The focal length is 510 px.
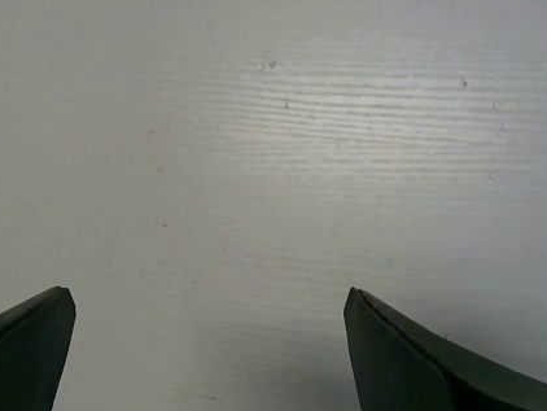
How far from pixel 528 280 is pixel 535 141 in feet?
0.195

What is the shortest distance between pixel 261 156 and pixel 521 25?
12.7 cm

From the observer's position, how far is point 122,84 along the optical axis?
0.286 metres

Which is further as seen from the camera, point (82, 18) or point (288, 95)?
point (82, 18)

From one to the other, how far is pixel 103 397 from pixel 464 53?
0.262m

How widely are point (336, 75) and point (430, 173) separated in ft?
0.212

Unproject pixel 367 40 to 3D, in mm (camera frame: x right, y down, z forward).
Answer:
(44, -77, 249)

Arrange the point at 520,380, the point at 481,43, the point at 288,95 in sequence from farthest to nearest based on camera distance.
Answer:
the point at 288,95
the point at 481,43
the point at 520,380

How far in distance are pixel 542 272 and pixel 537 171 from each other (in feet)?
0.142

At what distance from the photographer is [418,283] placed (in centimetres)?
23.9

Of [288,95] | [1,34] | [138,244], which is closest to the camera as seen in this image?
[288,95]

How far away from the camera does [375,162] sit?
0.807 ft

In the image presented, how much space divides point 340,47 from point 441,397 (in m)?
0.199

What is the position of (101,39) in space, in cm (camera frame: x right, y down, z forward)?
(-9.9, -9.5, 29.1)

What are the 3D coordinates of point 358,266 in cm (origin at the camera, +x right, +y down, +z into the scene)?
(4.0, 3.0, 24.7)

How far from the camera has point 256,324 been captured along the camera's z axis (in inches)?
10.24

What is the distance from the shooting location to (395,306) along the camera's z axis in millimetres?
241

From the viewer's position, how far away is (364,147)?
24.8 cm

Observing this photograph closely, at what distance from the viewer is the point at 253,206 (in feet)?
0.861

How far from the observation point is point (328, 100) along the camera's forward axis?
253 mm

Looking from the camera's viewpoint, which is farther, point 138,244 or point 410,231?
point 138,244

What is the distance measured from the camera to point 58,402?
0.964ft

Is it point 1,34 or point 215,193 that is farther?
point 1,34
